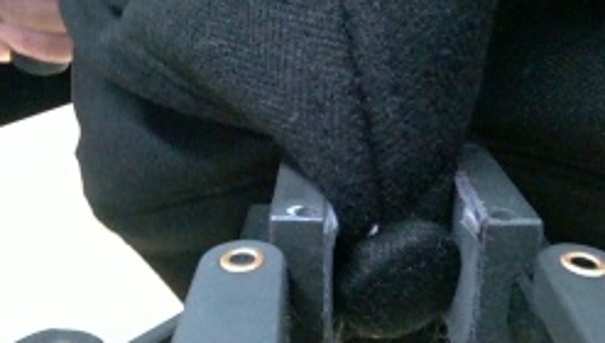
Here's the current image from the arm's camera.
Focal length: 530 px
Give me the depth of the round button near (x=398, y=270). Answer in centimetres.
It's about 8.1 cm away.
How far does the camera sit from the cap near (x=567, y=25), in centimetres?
The camera is 8.6 cm from the cap near (x=567, y=25).
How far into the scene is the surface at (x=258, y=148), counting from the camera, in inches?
Roughly 4.0 in from the viewpoint.
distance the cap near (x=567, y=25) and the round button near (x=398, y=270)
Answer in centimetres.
They're about 5.0 cm apart.
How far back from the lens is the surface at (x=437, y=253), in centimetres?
About 8.2 cm from the camera.
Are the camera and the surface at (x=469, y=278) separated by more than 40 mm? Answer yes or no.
yes
